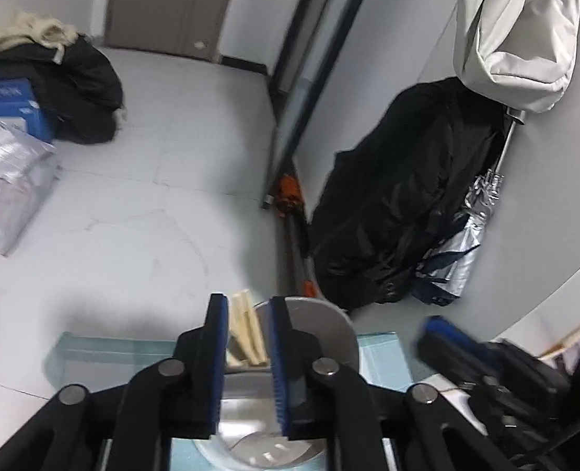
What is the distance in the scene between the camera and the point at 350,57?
0.91 meters

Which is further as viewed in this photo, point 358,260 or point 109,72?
point 109,72

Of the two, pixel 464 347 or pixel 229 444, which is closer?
pixel 464 347

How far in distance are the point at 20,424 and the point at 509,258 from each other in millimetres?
983

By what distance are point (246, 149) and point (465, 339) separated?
135.6 centimetres

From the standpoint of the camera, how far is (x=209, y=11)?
175.3cm

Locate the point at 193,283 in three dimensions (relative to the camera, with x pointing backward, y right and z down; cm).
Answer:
(-86.8, -26.8, 13.7)

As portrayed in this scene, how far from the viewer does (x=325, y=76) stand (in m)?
0.80

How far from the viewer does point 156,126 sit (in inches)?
50.89

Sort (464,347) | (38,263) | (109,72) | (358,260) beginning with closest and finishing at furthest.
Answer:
(464,347), (358,260), (38,263), (109,72)

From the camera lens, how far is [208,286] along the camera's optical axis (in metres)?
0.88

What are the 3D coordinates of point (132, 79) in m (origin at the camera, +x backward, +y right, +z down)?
(-1.518, -0.872, -0.900)

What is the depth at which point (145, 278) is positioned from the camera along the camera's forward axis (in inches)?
32.13

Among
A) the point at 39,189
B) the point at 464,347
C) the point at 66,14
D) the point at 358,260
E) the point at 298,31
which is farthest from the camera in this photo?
the point at 298,31

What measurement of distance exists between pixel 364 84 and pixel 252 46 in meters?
1.56

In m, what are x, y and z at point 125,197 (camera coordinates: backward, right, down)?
(-0.968, -0.546, -0.128)

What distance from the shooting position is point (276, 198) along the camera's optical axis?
1138 millimetres

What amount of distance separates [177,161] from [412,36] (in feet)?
3.11

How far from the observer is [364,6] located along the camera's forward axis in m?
0.81

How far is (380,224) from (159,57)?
210.3cm

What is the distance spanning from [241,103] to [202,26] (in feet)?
2.52

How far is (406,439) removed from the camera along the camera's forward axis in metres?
0.06

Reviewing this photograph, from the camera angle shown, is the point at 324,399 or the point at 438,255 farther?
the point at 438,255
